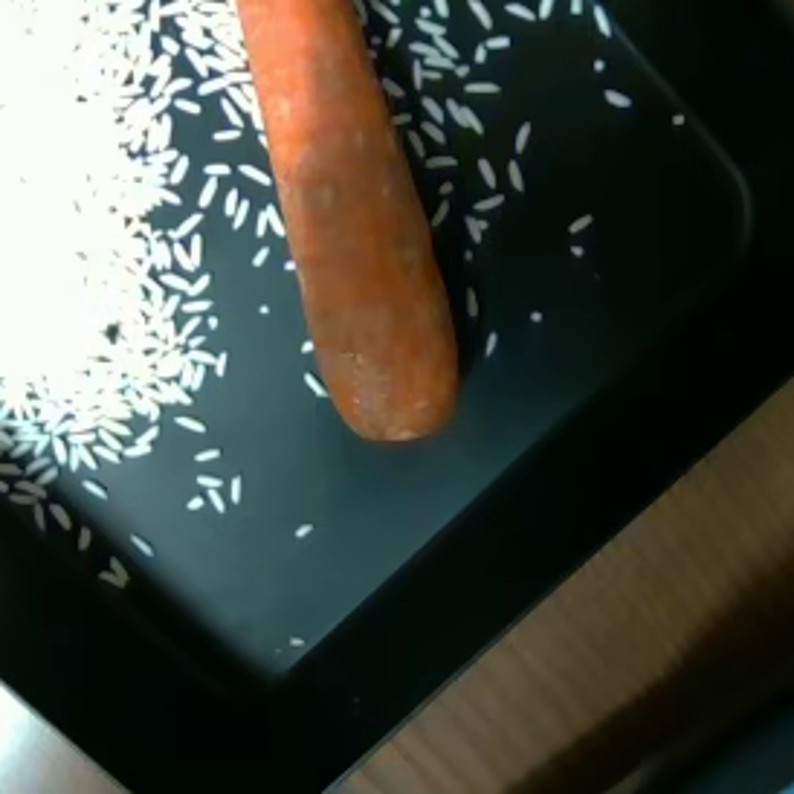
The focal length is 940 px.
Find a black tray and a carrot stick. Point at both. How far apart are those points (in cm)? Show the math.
Black tray: at (230, 720), depth ≈ 21.9 cm
Carrot stick: at (357, 233), depth ≈ 17.9 cm
Difference across the image ≈ 11.0 cm
Depth difference = 21.9 - 17.9 = 4.0 cm
Straight-line distance = √(difference across the image² + depth difference²) = √(11.0² + 4.0²) = 11.7 cm
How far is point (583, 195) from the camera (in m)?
0.202
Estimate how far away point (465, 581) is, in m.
0.200
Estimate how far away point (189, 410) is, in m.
0.207
